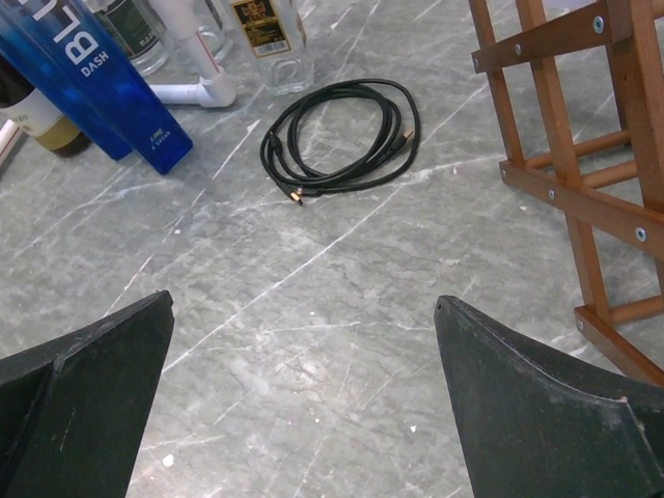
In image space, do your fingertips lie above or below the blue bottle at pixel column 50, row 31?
below
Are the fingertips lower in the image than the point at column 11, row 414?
no
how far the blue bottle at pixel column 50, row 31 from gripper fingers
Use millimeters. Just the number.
416
